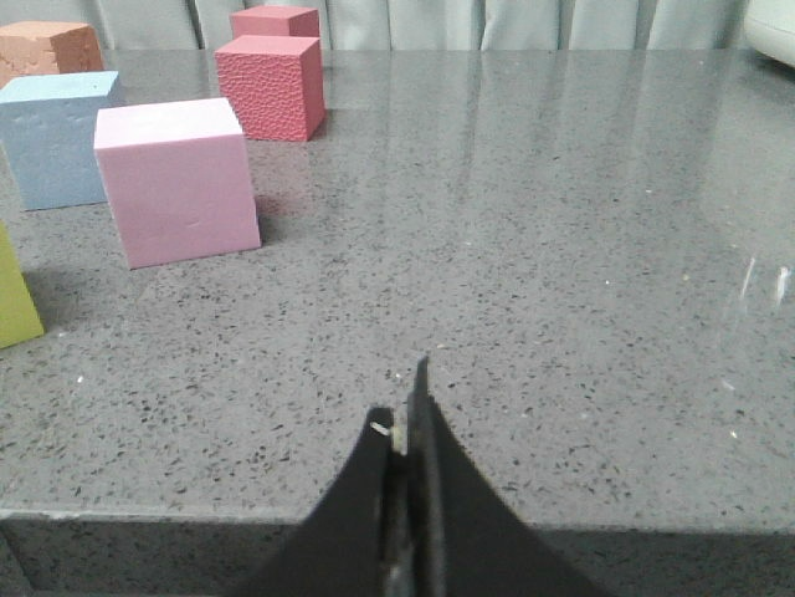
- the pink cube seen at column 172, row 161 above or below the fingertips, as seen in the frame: above
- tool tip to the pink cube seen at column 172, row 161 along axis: 6.9 inches
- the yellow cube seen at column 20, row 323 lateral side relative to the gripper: left
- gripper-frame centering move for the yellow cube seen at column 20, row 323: left by 5.9 inches, then down by 1.1 inches
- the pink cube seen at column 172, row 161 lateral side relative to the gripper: left
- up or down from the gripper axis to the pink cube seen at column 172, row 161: up
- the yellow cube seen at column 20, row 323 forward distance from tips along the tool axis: 4.7 inches
